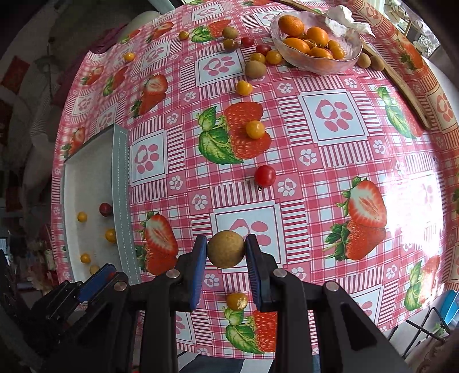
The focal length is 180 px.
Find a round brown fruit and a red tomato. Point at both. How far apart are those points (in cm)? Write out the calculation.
Round brown fruit: at (227, 249), depth ≈ 11.0 cm
Red tomato: at (265, 176), depth ≈ 16.8 cm
Gap in the image plane ≈ 6.6 cm
Depth gap = 16.8 - 11.0 = 5.8 cm
Straight-line distance = √(gap in the image plane² + depth gap²) = √(6.6² + 5.8²) = 8.8 cm
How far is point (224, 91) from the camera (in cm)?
20.7
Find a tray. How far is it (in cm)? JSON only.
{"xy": [95, 172], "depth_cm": 27.1}
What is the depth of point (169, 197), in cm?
21.8
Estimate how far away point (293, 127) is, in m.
0.177
